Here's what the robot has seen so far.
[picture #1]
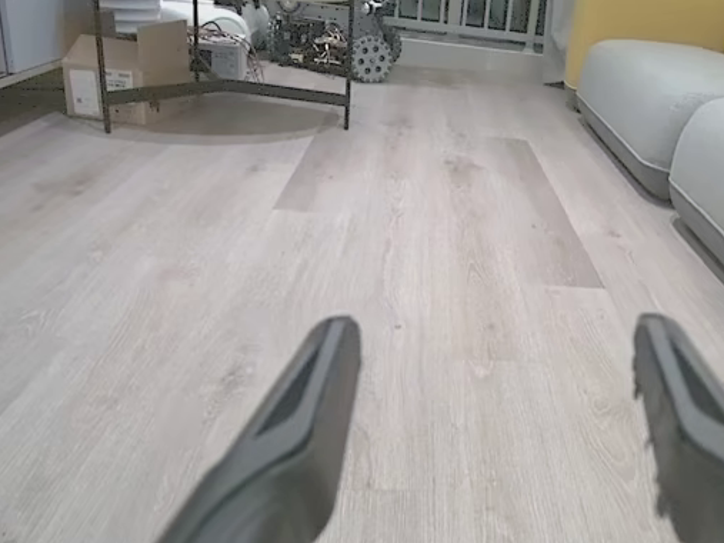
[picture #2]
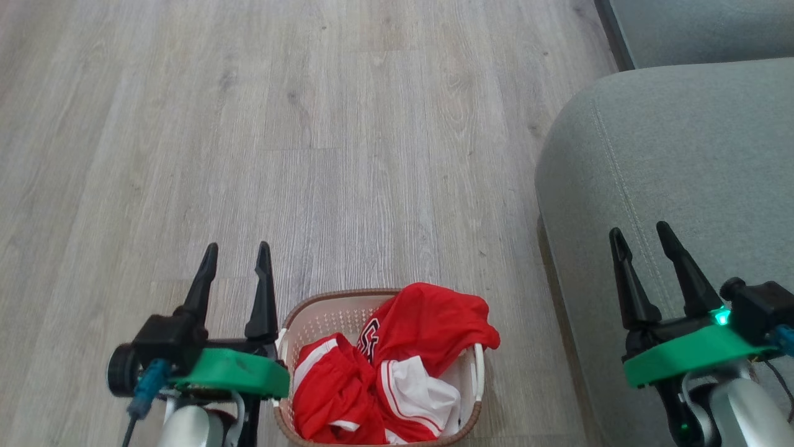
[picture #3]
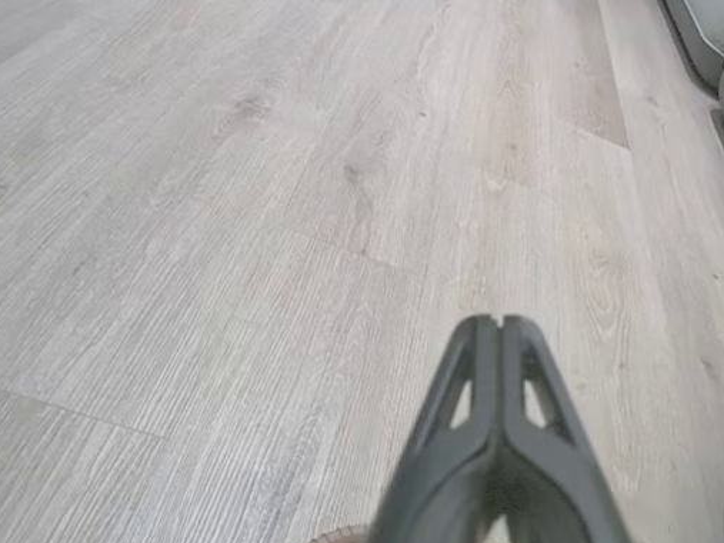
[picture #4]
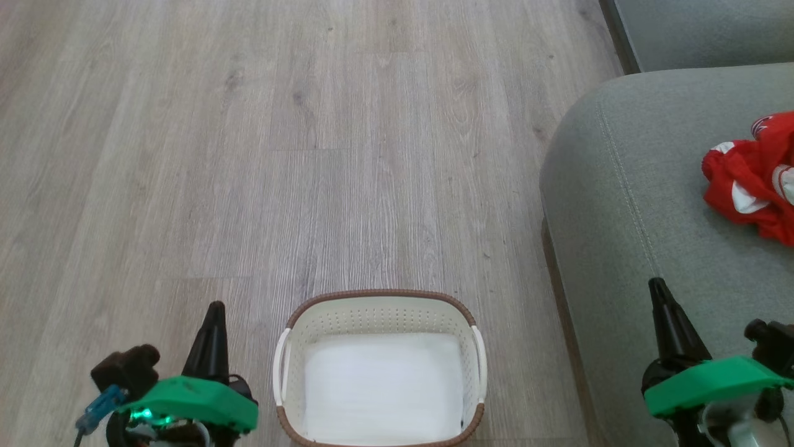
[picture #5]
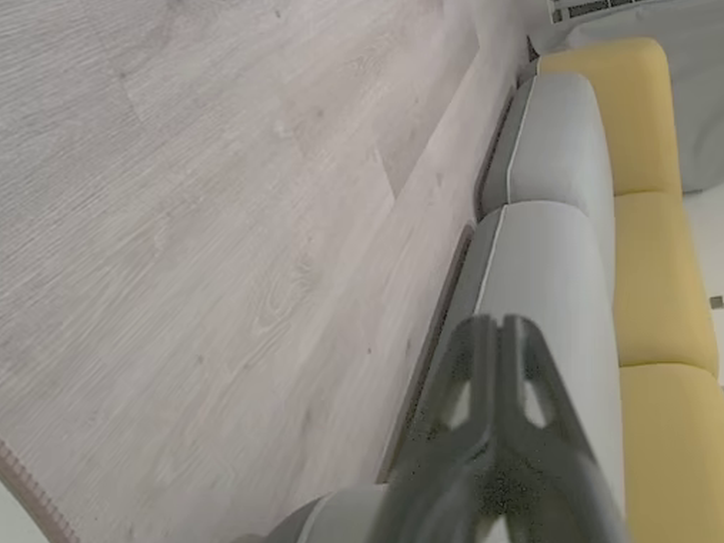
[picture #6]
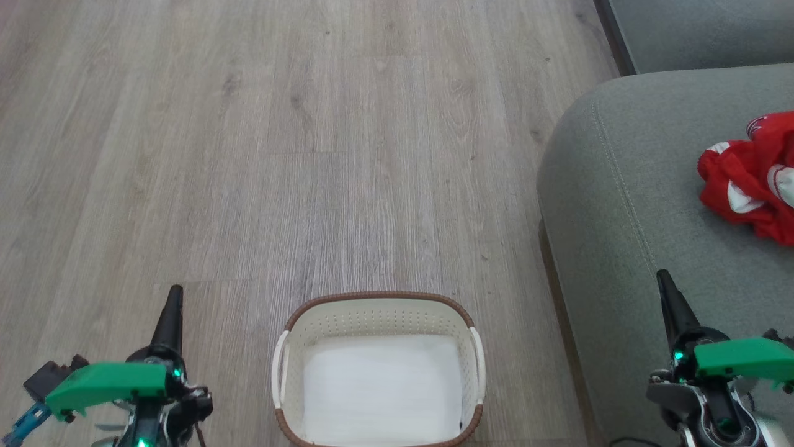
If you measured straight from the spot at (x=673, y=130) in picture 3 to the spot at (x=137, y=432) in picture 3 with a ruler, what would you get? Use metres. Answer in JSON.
{"estimate_m": 1.32}
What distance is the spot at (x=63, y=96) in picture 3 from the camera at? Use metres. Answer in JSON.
{"estimate_m": 0.92}
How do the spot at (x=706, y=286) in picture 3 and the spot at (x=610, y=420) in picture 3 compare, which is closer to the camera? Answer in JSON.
{"estimate": "spot at (x=610, y=420) in picture 3"}
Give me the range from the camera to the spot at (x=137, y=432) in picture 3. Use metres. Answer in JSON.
{"estimate_m": 0.63}
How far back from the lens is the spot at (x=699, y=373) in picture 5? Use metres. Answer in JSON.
{"estimate_m": 2.01}
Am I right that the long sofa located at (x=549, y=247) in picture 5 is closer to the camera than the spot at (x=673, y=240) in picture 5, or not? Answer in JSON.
{"estimate": true}
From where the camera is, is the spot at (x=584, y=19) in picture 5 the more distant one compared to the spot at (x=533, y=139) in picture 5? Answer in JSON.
{"estimate": true}
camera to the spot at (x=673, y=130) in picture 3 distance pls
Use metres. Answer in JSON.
{"estimate_m": 1.49}
